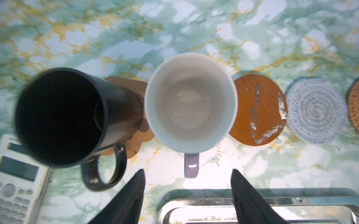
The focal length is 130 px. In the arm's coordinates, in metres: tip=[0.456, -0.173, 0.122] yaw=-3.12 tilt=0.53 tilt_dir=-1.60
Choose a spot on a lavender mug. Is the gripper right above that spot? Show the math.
Lavender mug: pixel (191, 101)
Where the gripper would land: (184, 159)
Error right in the image ≈ 0.012 m
Error up in the image ≈ 0.062 m
Image right, in the arm's axes = (cos(yaw), sin(yaw)) = (cos(-3.12), sin(-3.12)) = (-1.000, -0.022)
Image up, in the arm's axes = (-sin(yaw), cos(yaw)) = (0.022, -1.000)
Move = error right * image right + error up * image up = 0.012 * (-1.000, -0.022) + 0.062 * (0.022, -1.000) = (-0.011, -0.062) m
Target = tip + move = (0.456, -0.173) + (-0.011, -0.062) = (0.445, -0.235) m
Length of the move = sqrt((-0.011)^2 + (-0.062)^2) = 0.063 m
Lined up (within 0.02 m)? 0.063 >= 0.02, so no
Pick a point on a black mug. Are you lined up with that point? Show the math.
Black mug: pixel (58, 116)
Where the gripper would land: (184, 159)
Error right in the image ≈ -0.137 m
Error up in the image ≈ 0.041 m
Image right, in the arm's axes = (cos(yaw), sin(yaw)) = (cos(-3.12), sin(-3.12)) = (-1.000, -0.022)
Image up, in the arm's axes = (-sin(yaw), cos(yaw)) = (0.022, -1.000)
Move = error right * image right + error up * image up = -0.137 * (-1.000, -0.022) + 0.041 * (0.022, -1.000) = (0.138, -0.038) m
Target = tip + move = (0.456, -0.173) + (0.138, -0.038) = (0.594, -0.211) m
Length of the move = sqrt(0.138^2 + (-0.038)^2) = 0.143 m
Lined up (within 0.02 m)? 0.143 >= 0.02, so no
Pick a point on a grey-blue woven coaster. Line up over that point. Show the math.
Grey-blue woven coaster: pixel (315, 110)
Where the gripper would land: (184, 159)
Error right in the image ≈ 0.221 m
Error up in the image ≈ 0.045 m
Image right, in the arm's axes = (cos(yaw), sin(yaw)) = (cos(-3.12), sin(-3.12)) = (-1.000, -0.022)
Image up, in the arm's axes = (-sin(yaw), cos(yaw)) = (0.022, -1.000)
Move = error right * image right + error up * image up = 0.221 * (-1.000, -0.022) + 0.045 * (0.022, -1.000) = (-0.220, -0.050) m
Target = tip + move = (0.456, -0.173) + (-0.220, -0.050) = (0.236, -0.223) m
Length of the move = sqrt((-0.220)^2 + (-0.050)^2) = 0.226 m
Already lined up (within 0.02 m)? 0.226 >= 0.02, so no
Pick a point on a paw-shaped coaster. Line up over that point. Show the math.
Paw-shaped coaster: pixel (126, 83)
Where the gripper would land: (184, 159)
Error right in the image ≈ -0.095 m
Error up in the image ≈ 0.090 m
Image right, in the arm's axes = (cos(yaw), sin(yaw)) = (cos(-3.12), sin(-3.12)) = (-1.000, -0.022)
Image up, in the arm's axes = (-sin(yaw), cos(yaw)) = (0.022, -1.000)
Move = error right * image right + error up * image up = -0.095 * (-1.000, -0.022) + 0.090 * (0.022, -1.000) = (0.097, -0.088) m
Target = tip + move = (0.456, -0.173) + (0.097, -0.088) = (0.553, -0.261) m
Length of the move = sqrt(0.097^2 + (-0.088)^2) = 0.131 m
Already lined up (within 0.02 m)? 0.131 >= 0.02, so no
